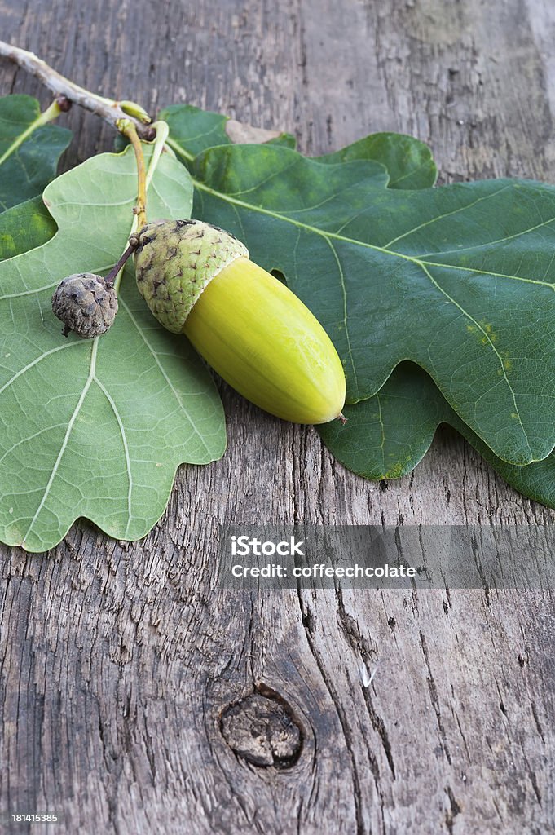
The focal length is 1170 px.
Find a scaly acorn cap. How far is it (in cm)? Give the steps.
Pixel: (180, 266)
Endpoints: (148, 307), (212, 227)
Apparent span = √((212 - 148)² + (307 - 227)²) = 102 px
Actual span ≈ 1.3 cm
Depth = focal length · actual span / apparent span = 1170 · 1.3 / 102 = 14.9 cm
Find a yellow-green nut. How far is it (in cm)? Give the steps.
Pixel: (240, 319)
Endpoints: (143, 229), (340, 414)
Apparent span = √((340 - 143)² + (414 - 229)²) = 270 px
Actual span ≈ 3.5 cm
Depth = focal length · actual span / apparent span = 1170 · 3.5 / 270 = 15.2 cm
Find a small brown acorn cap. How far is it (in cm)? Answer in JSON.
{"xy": [85, 304], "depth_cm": 15.0}
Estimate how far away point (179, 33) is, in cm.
22.6
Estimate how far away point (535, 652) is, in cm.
14.4
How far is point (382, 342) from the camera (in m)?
0.162
